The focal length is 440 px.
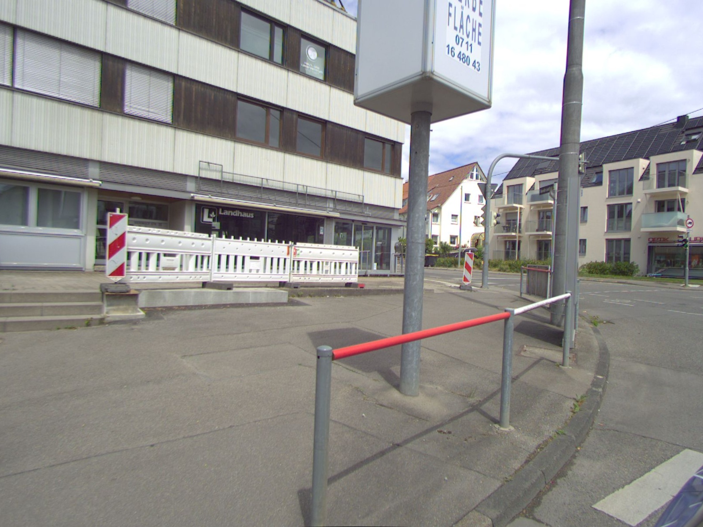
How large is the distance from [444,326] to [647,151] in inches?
1464

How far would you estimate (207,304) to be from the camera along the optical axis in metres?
8.60

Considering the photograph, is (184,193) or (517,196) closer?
(184,193)

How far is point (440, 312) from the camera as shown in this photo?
30.8 ft

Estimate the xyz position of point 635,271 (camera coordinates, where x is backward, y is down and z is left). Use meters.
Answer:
(-32.32, 0.58, -21.19)

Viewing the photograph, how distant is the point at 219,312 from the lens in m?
8.00

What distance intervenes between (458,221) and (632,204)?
76.5ft

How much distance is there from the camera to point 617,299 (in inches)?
553

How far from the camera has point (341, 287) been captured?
1150 cm

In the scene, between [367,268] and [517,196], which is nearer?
[367,268]

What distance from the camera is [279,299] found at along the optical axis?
31.5 feet

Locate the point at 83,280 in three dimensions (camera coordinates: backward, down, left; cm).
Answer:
(-960, 36, 584)

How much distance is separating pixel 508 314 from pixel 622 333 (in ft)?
7.15

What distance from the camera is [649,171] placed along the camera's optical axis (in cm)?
3196

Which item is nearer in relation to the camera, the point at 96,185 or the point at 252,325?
the point at 252,325

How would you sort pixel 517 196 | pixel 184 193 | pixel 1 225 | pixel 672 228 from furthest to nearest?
1. pixel 517 196
2. pixel 672 228
3. pixel 184 193
4. pixel 1 225

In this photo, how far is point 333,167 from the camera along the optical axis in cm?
1787

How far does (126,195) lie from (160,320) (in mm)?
8776

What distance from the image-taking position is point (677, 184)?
99.5 ft

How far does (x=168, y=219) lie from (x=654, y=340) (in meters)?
14.3

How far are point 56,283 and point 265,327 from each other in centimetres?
434

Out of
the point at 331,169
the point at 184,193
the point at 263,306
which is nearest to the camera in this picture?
the point at 263,306

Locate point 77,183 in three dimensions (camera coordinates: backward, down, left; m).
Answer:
(-11.89, -2.08, 7.40)
